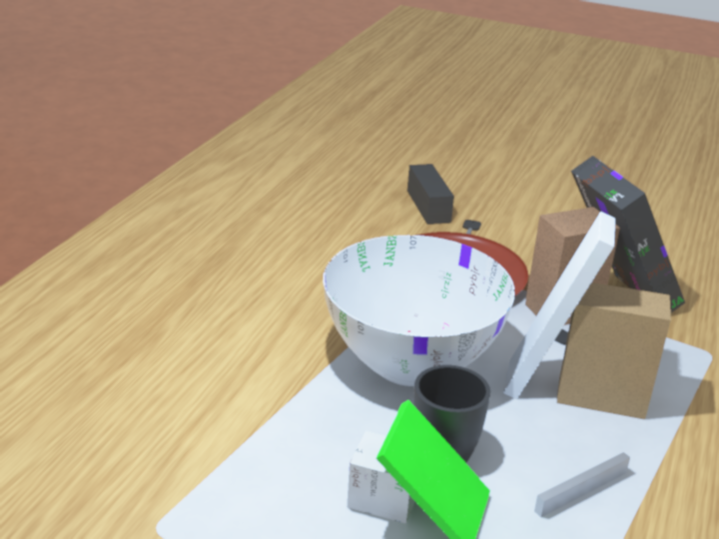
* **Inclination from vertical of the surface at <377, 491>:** 0°
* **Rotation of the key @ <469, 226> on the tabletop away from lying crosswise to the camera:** 73°
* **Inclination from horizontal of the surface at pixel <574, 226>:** 0°
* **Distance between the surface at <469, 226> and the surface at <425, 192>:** 75 mm
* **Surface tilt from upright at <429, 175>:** 90°
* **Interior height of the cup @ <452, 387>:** 73 mm
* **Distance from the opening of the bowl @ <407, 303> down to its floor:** 95 mm
